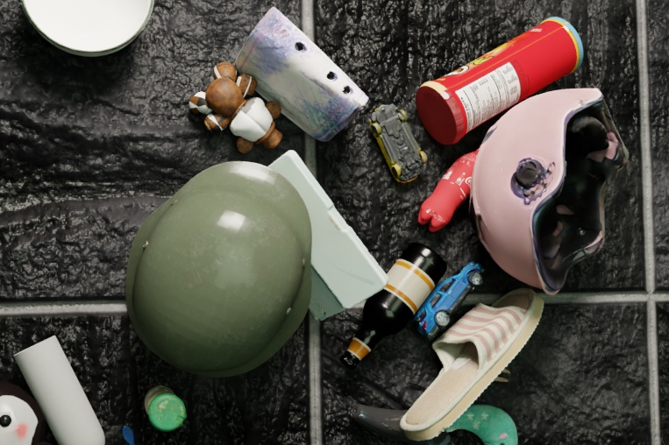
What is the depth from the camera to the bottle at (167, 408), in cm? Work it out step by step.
Edges: (164, 385), (164, 431)
True size across the line of sight ≈ 5.3 cm
Apparent size = 431 − 385 = 46 px
Focal length ≈ 800 px
Depth = focal length × true size ÷ apparent size = 800 × 5.3 ÷ 46 = 92.2 cm
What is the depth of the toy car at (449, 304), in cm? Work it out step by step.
Edges: (476, 262), (420, 333)
True size across the line of sight ≈ 11.8 cm
Apparent size = √((476 − 420)² + (333 − 262)²) = 90 px
Depth = focal length × true size ÷ apparent size = 800 × 11.8 ÷ 90 = 104.9 cm
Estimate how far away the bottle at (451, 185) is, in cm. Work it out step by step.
Edges: (477, 150), (422, 224)
True size across the line of sight ≈ 12.3 cm
Apparent size = √((477 − 422)² + (224 − 150)²) = 92 px
Depth = focal length × true size ÷ apparent size = 800 × 12.3 ÷ 92 = 107.0 cm
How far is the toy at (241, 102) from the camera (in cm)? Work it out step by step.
Edges: (207, 85), (280, 142)
True size across the line of sight ≈ 11.4 cm
Apparent size = √((280 − 207)² + (142 − 85)²) = 93 px
Depth = focal length × true size ÷ apparent size = 800 × 11.4 ÷ 93 = 98.1 cm
